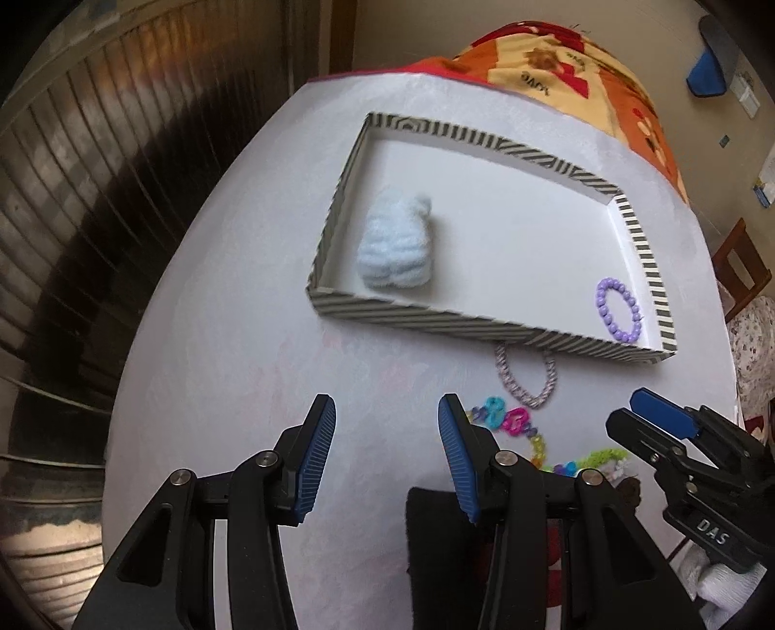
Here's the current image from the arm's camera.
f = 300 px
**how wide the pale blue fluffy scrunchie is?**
4.9 cm

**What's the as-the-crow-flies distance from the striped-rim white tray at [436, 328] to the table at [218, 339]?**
15.2 cm

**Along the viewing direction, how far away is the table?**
18.4 cm

